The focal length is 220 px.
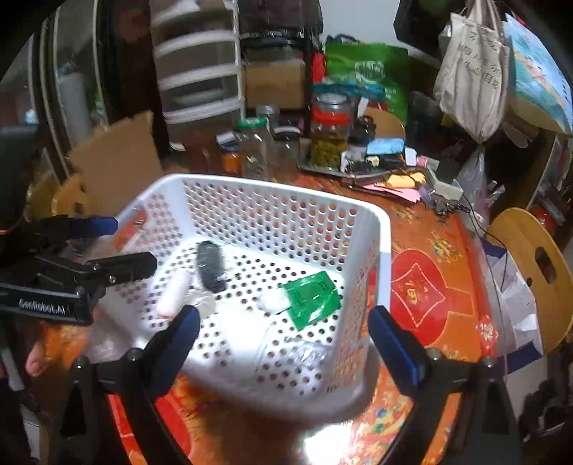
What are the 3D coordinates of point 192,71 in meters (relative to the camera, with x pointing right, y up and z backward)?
(-0.214, 0.409, -0.360)

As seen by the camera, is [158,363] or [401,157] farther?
[401,157]

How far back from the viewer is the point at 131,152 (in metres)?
0.398

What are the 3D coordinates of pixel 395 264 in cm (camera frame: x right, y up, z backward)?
(17.7, -3.0, -31.7)

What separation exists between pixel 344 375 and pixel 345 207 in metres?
0.169

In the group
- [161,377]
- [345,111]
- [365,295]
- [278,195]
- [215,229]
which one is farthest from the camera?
[345,111]

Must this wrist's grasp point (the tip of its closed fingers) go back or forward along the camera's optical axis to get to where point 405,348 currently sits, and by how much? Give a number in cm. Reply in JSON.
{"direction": "back", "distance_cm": 5.6}

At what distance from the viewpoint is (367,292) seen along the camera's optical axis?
181 mm

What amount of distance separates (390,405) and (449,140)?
0.944 meters

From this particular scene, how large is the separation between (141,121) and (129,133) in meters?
0.041

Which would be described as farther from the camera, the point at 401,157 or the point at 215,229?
the point at 401,157

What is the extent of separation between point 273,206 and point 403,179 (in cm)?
34.3

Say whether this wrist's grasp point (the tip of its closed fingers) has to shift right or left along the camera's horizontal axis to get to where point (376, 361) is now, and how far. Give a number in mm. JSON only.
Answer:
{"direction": "right", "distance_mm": 55}

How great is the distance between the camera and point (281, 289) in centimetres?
27.3

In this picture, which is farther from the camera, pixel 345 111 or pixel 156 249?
pixel 345 111

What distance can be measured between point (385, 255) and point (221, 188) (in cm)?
21.3

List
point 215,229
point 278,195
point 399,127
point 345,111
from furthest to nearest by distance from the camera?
point 399,127
point 345,111
point 215,229
point 278,195

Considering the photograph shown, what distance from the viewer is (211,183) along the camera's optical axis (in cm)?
27.4

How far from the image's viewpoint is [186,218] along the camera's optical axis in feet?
1.062

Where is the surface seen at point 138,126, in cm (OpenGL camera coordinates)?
(-34.7, 28.5, -38.0)

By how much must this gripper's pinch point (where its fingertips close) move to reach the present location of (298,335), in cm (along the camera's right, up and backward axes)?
(1.5, -6.8, -10.9)

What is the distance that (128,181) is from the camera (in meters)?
0.423

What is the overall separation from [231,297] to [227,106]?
1.547 feet

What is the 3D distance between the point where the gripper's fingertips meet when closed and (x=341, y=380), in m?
0.084

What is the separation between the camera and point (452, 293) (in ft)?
0.893

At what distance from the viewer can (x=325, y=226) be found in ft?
0.854

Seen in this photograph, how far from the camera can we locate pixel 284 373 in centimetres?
20.7
